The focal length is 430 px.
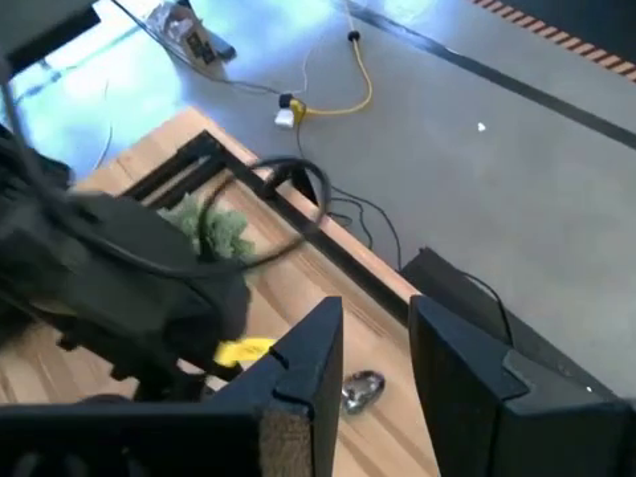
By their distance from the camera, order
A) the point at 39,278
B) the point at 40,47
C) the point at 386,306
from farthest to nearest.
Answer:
the point at 40,47 > the point at 386,306 > the point at 39,278

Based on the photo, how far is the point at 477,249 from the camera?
1.456m

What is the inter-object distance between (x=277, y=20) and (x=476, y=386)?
2.694 meters

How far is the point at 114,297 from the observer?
203 mm

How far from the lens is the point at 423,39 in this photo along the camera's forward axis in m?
2.105

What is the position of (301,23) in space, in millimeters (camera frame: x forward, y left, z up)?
(2376, 89, 1186)

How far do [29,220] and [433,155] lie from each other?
5.457 ft

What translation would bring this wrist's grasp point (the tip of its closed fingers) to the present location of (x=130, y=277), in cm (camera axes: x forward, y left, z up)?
(10.1, 10.5, 0.0)

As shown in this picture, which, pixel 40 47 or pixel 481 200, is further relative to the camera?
pixel 481 200

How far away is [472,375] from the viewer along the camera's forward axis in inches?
2.65

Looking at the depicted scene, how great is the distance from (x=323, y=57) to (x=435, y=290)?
1.645 metres

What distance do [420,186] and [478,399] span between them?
1639 mm

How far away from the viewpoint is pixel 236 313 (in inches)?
11.05

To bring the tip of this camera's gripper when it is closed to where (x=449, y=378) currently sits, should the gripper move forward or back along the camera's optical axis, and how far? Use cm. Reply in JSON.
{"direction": "back", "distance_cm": 3.2}

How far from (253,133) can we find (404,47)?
86.0 cm

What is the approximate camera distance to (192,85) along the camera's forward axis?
7.441 feet

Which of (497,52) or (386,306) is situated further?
(497,52)

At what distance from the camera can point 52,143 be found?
2.266m

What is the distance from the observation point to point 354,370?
1.604 ft

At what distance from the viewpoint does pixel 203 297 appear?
9.98 inches

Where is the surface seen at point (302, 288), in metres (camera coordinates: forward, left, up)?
(0.558, 0.019, -0.064)

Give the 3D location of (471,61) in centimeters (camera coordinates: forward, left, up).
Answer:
(194.9, -70.7, 81.6)

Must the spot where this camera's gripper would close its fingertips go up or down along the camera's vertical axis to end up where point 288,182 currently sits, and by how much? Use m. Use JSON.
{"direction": "up", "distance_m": 0.101}

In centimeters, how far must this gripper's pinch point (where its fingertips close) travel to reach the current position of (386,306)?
42.1

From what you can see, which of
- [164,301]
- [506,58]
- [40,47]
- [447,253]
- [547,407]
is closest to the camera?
[547,407]

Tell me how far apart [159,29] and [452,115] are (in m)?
1.550

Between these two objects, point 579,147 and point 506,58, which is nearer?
point 579,147
